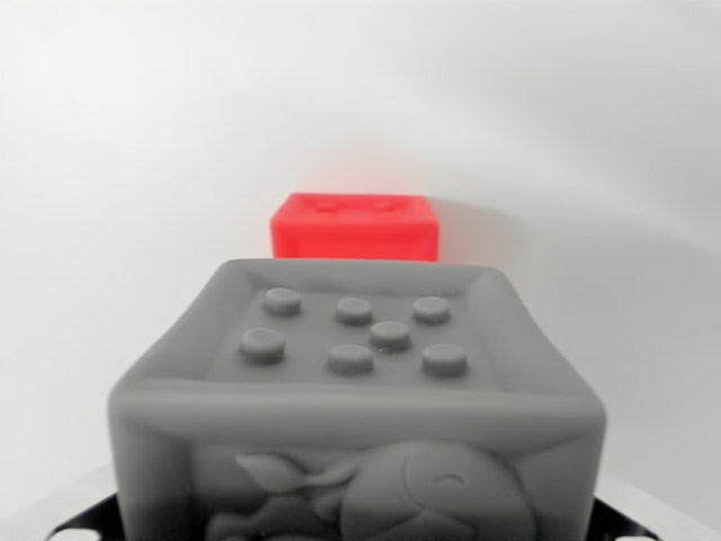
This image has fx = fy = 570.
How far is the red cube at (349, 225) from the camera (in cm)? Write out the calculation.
Physical size: about 5.3 cm
Opposite edges: (270, 224), (437, 228)
Apparent size = sqrt((437 - 270)^2 + (228 - 224)^2) = 167 px
Depth = focal length * physical size / apparent size = 570 * 5.3 / 167 = 18.1 cm
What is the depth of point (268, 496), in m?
0.071
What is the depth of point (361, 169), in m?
0.226
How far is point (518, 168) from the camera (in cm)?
22.5
